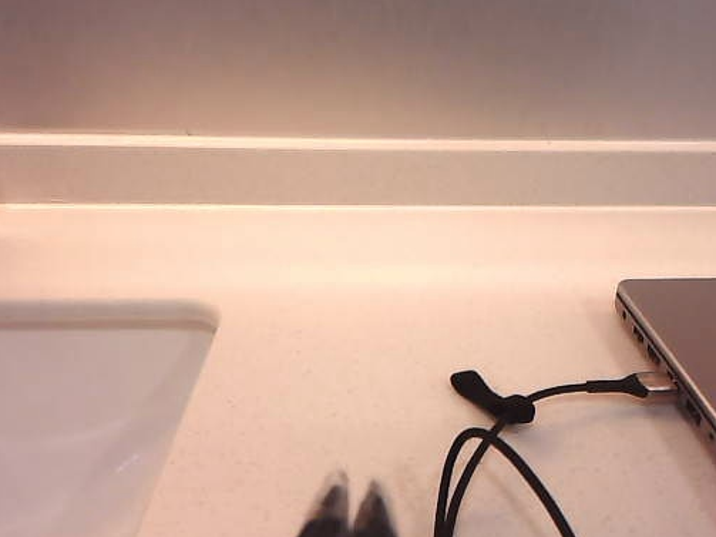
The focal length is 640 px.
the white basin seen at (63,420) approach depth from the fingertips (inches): 5.9
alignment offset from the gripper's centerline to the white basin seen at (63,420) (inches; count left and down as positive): [5.9, 5.0]
